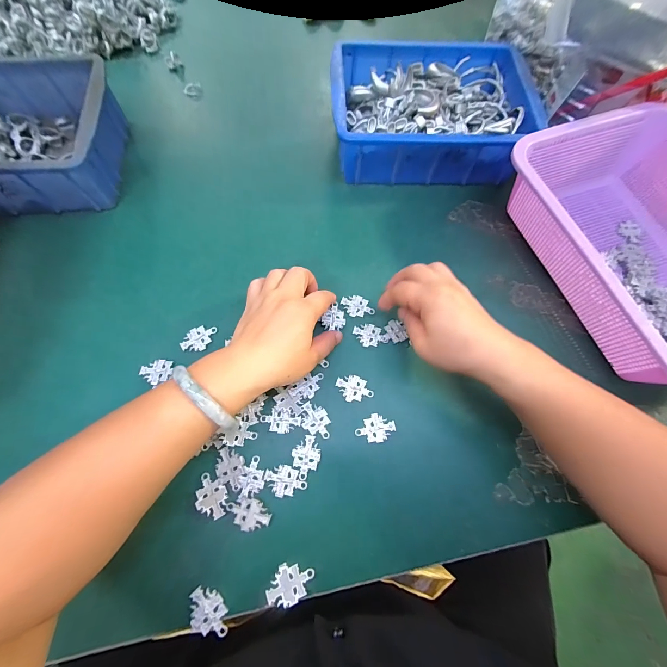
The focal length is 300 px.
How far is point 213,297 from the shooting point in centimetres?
33.6

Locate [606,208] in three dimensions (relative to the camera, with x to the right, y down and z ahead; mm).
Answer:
(358, -164, 395)

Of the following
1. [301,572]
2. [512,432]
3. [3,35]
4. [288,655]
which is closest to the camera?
[288,655]

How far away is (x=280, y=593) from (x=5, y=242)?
0.470m

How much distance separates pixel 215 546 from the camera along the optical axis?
0.251 metres

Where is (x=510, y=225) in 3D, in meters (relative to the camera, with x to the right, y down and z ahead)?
(0.222, -0.136, 0.380)

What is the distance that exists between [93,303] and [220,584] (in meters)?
0.296

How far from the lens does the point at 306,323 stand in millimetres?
262

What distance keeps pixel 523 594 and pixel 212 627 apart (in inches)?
16.42

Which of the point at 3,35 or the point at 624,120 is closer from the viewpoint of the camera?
the point at 624,120

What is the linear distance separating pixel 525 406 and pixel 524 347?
0.044m

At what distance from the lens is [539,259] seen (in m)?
0.358

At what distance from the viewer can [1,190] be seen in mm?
337

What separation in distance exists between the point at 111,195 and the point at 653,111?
63.9 centimetres

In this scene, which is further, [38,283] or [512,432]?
[38,283]

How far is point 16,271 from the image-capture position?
335 mm

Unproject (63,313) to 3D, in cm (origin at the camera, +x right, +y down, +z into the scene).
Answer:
(-28.1, -2.1, 31.4)

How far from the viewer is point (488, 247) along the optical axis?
1.210 feet

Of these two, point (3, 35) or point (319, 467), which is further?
point (3, 35)

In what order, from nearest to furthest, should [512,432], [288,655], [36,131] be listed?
[288,655]
[512,432]
[36,131]

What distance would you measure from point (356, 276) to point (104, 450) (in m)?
0.274

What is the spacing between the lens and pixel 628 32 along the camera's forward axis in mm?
317

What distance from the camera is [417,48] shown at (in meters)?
0.388
